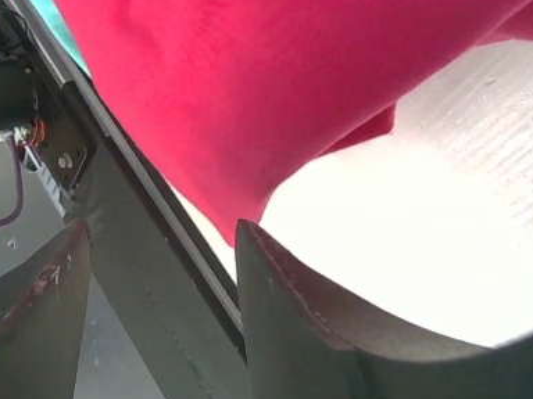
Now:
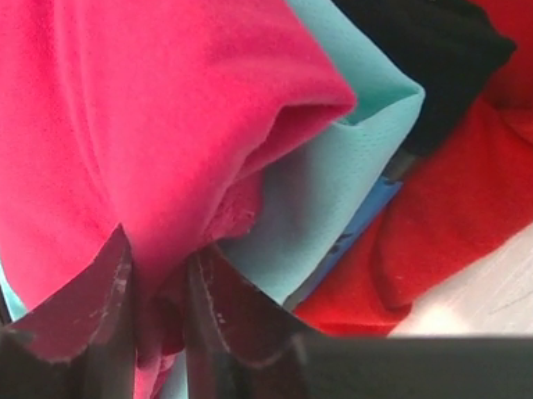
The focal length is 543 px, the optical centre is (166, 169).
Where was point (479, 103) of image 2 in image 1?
out of view
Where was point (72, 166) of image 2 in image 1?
out of view
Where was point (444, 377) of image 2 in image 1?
on the gripper
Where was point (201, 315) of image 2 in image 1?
on the gripper
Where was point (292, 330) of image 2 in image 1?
on the gripper
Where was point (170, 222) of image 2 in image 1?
out of view
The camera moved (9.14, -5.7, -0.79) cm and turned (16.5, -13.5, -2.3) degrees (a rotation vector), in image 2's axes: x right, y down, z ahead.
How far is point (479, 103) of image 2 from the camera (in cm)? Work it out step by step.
In image 1: out of view, so can't triangulate
Depth by eye ≈ 13.3 cm
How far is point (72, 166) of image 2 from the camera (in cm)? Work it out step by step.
In image 1: out of view, so can't triangulate
Depth by eye ≈ 15.7 cm
